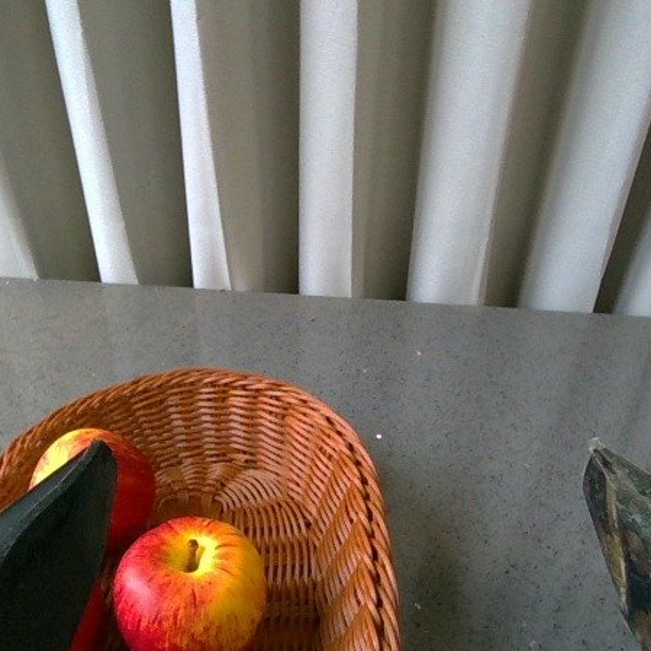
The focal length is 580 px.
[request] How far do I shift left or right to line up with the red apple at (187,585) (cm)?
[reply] Roughly 5.5 centimeters left.
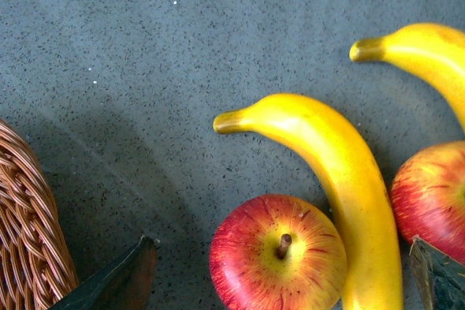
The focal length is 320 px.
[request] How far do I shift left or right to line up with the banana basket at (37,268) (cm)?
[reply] Roughly 10.6 centimeters left.
